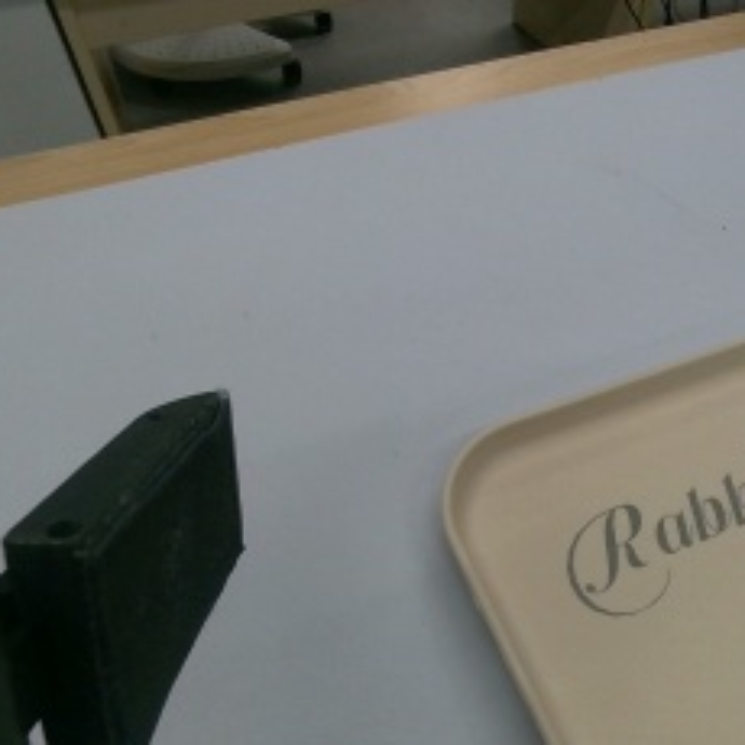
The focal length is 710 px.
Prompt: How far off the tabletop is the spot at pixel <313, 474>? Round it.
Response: Its height is 0.00 m.

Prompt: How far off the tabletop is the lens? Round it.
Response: The camera is at 0.19 m.

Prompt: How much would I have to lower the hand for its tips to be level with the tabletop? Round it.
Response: The drop is 0.10 m.

